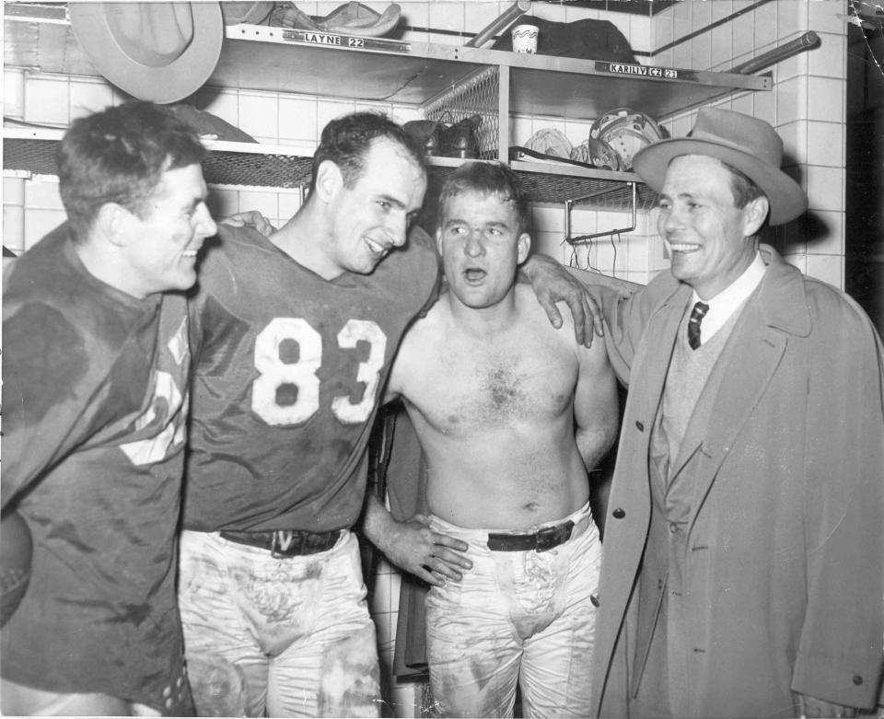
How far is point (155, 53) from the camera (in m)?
2.057
